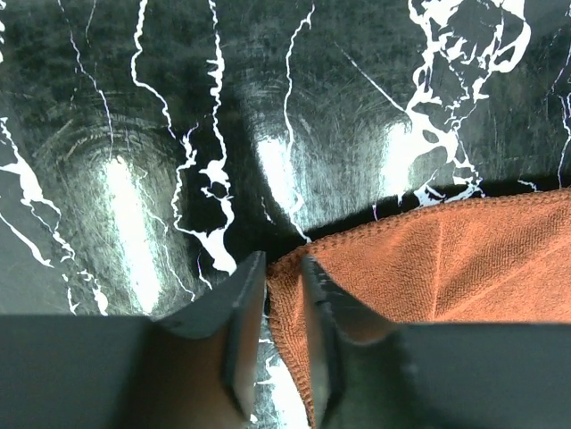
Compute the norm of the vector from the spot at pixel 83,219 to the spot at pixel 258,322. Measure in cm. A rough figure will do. ~8 cm.
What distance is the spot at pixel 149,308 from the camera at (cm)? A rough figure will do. ~15 cm.
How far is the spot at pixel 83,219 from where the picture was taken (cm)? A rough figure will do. ~13 cm.
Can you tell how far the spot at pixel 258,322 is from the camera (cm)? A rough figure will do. ~11 cm.
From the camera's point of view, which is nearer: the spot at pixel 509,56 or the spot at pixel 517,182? The spot at pixel 509,56.
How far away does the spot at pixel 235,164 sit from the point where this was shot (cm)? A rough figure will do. ~14 cm.
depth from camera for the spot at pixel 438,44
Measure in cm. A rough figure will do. ~14 cm.
